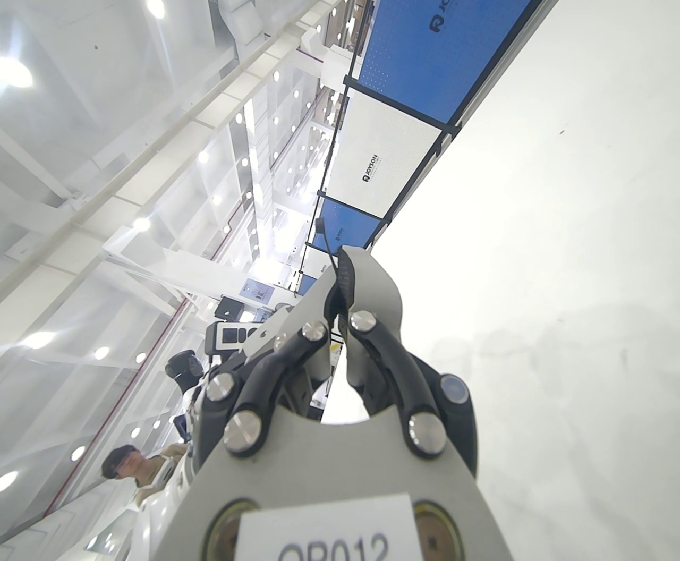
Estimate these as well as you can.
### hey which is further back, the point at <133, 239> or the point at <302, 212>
The point at <302, 212>

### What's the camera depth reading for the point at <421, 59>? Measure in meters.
1.9m

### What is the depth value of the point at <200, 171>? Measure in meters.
6.8m

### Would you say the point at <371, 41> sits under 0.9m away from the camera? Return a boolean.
False

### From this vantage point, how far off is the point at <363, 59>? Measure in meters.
1.9m

